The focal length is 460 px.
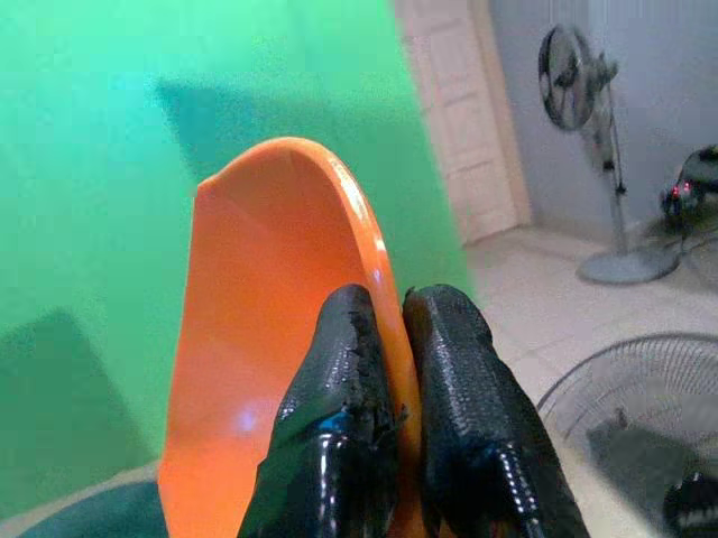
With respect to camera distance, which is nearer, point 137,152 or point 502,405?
point 502,405

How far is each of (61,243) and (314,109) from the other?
274mm

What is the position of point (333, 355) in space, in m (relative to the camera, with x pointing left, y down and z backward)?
(0.003, 0.013, -0.068)

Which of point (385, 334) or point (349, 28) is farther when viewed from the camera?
point (349, 28)

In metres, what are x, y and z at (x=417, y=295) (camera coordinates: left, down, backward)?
(-0.011, 0.005, -0.085)

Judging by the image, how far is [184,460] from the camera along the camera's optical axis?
0.682 ft

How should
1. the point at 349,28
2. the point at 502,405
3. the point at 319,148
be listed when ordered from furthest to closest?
the point at 349,28 → the point at 319,148 → the point at 502,405

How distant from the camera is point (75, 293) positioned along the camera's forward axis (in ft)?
1.485

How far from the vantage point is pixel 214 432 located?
206 mm

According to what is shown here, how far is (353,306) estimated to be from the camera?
0.079 meters

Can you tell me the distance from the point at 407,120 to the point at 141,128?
9.66 inches

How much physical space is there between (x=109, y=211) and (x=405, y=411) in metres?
0.445

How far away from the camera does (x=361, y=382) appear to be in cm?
6.5

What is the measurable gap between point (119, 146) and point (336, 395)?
43.9 centimetres

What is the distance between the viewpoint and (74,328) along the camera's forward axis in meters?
0.462

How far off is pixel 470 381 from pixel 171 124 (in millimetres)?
429

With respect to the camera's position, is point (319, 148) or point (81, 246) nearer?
point (319, 148)

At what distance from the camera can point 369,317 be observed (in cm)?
7.8

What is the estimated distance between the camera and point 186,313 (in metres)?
0.208

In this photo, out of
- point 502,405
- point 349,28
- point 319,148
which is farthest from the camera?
point 349,28

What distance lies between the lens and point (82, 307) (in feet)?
1.498

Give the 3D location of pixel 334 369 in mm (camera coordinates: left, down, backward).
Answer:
(3, 15, -66)

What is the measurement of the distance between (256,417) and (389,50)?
0.347 metres
